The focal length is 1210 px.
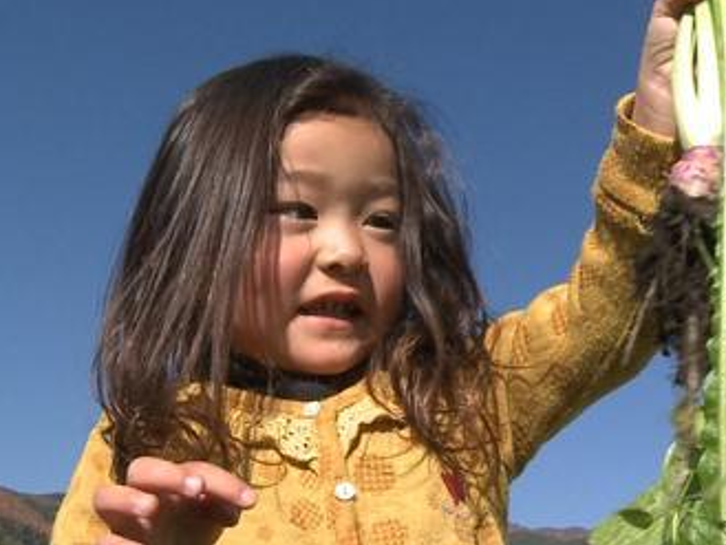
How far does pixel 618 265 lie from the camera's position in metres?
1.64

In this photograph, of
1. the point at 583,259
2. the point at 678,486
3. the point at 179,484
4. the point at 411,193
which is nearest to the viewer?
the point at 678,486

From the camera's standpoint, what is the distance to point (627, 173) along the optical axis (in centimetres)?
158

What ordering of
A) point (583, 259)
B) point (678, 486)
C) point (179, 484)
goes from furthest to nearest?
point (583, 259), point (179, 484), point (678, 486)

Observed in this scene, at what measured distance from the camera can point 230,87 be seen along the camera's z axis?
6.97 ft

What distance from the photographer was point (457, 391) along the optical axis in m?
1.88

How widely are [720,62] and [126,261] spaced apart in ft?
4.10

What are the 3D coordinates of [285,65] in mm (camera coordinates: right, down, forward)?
(-137, -369, 2162)

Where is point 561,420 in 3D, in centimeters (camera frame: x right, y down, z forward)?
(30, 23, 183)

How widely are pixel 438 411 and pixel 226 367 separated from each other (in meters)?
0.33

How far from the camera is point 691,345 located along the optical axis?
116 cm

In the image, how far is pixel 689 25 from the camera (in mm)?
1283

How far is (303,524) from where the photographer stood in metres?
1.75

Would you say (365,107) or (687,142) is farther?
(365,107)

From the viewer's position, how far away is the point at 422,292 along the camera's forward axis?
2.00 metres

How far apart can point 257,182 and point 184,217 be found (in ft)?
0.61

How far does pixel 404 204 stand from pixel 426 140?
19 cm

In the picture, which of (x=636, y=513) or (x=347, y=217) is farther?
(x=347, y=217)

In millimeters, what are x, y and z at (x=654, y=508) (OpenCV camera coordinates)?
(258, 210, 1061)

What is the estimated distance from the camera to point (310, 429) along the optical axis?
1.84m

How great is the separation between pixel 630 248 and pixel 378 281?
1.35ft

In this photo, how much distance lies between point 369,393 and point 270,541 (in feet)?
0.91
